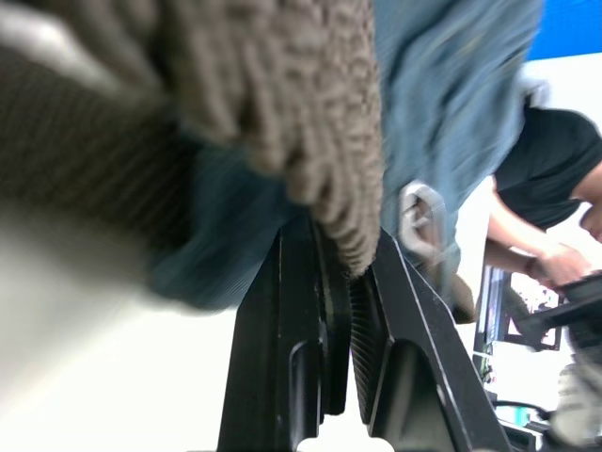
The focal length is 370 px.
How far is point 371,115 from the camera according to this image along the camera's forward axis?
69mm

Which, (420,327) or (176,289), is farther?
(176,289)

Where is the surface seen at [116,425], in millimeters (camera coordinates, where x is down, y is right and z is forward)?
(58, -53, 106)

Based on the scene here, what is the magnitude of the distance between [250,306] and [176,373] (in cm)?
7.2

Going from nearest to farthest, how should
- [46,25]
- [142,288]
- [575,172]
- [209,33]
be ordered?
[209,33], [46,25], [142,288], [575,172]

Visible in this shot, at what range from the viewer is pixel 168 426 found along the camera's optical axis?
0.12m

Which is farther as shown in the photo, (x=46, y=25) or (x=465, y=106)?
(x=465, y=106)

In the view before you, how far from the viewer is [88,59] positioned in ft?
0.23

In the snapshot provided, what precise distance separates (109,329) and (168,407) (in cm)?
3.5

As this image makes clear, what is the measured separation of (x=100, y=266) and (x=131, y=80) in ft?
0.18

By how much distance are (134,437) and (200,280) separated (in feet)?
0.17

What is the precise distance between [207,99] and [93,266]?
6.5 cm

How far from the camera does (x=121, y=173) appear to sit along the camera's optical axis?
8.7 cm

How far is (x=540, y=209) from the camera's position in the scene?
0.95 m

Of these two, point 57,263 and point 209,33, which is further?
point 57,263

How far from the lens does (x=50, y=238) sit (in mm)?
90

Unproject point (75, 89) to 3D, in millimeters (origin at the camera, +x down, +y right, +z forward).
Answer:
(-29, -48, 79)

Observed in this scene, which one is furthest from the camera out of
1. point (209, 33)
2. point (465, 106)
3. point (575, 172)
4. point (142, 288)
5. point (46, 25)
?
point (575, 172)

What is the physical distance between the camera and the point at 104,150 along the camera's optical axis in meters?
0.08

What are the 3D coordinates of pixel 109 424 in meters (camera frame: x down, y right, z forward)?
(0.057, -0.054, 0.104)

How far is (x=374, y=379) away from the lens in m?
0.06

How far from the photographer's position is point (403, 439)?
6.1cm
